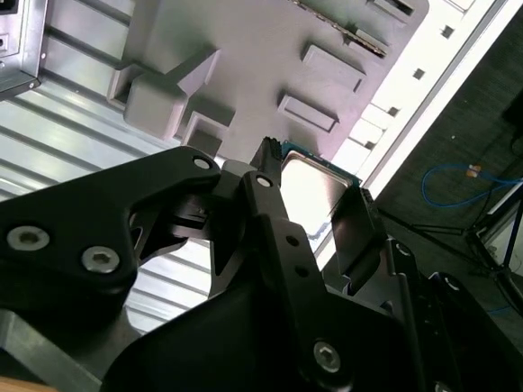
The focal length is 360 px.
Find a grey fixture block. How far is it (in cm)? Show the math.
Position in the image: (319, 59)
Edge pixels: (305, 52), (361, 84)
Apparent span = √((361 − 305)² + (84 − 52)²) = 64 px
Real span ≈ 5.6 cm
Distance from the camera = focal length × real span ÷ apparent span = 360 × 5.6 ÷ 64 = 31.5 cm
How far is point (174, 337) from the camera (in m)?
0.062
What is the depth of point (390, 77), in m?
0.327
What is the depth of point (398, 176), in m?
1.325
